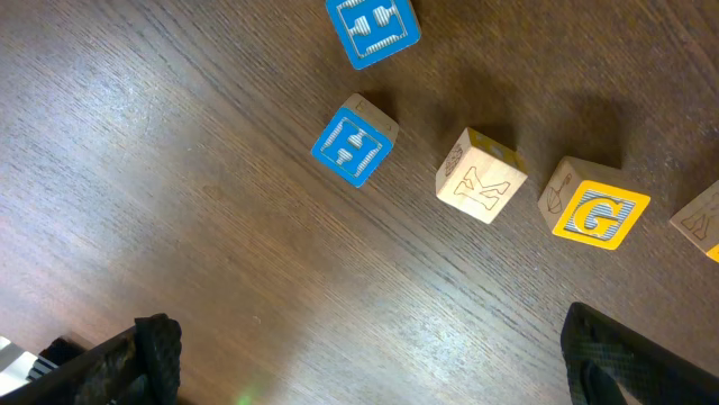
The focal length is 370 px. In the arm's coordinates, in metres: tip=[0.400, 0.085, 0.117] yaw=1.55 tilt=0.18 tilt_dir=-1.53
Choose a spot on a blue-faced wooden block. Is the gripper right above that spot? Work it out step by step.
Blue-faced wooden block: at (355, 142)
Spot straight below the gripper: (399, 165)
Error right in the image ≈ -0.018 m
Error up in the image ≈ 0.022 m
Image right, in the arm's axes = (cos(yaw), sin(yaw)) = (cos(1.55), sin(1.55)) = (0.021, 1.000)
Image up, in the arm's axes = (-sin(yaw), cos(yaw)) = (-1.000, 0.021)
Move = error right × image right + error up × image up = -0.018 × (0.021, 1.000) + 0.022 × (-1.000, 0.021) = (-0.022, -0.018) m
Target = tip + move = (0.400, 0.085) + (-0.022, -0.018) = (0.378, 0.067) m
Length of the move = √((-0.022)² + (-0.018)²) = 0.028 m
Lined up (within 0.02 m)? 0.028 ≥ 0.02, so no
